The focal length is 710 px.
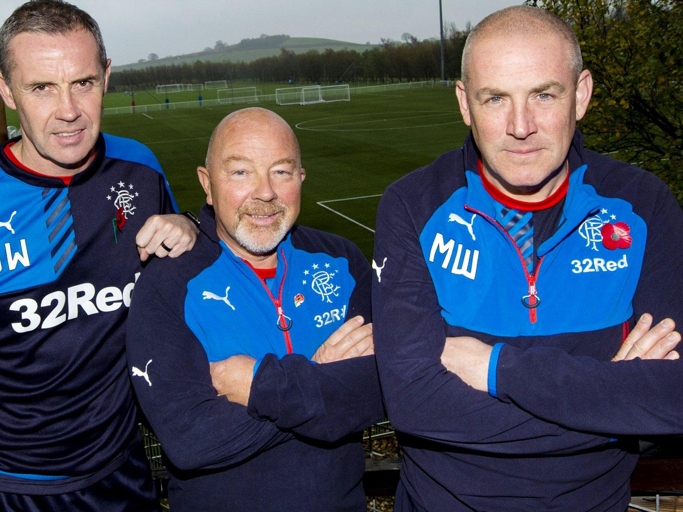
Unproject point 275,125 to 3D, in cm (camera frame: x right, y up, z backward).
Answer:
(-21, 42, -227)

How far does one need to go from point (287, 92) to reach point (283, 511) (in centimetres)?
7426

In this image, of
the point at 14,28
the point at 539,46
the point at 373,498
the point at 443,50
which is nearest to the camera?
the point at 539,46

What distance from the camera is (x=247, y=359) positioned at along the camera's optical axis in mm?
2035

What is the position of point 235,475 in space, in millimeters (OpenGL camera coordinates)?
(-308, -633, -2041)

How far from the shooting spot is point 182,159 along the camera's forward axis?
37805mm

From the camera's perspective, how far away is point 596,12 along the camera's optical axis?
9710mm

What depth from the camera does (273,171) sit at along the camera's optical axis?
2257 millimetres

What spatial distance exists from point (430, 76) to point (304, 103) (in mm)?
19810

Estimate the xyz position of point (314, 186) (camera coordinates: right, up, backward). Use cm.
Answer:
(-110, 281, -2887)

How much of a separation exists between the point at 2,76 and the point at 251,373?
50.7 inches

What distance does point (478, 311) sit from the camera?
191 cm

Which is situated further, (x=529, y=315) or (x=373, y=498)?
(x=373, y=498)

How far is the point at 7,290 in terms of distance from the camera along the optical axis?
2212 mm

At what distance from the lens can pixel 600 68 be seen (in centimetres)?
963

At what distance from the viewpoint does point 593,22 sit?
962cm

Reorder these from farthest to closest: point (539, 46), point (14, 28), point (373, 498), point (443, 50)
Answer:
1. point (443, 50)
2. point (373, 498)
3. point (14, 28)
4. point (539, 46)

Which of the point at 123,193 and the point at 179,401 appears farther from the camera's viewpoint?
the point at 123,193

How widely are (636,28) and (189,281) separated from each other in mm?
8761

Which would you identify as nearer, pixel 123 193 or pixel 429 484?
pixel 429 484

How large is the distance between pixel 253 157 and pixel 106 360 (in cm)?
81

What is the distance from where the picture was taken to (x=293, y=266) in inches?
90.1

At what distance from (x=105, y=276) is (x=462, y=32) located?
57.6m
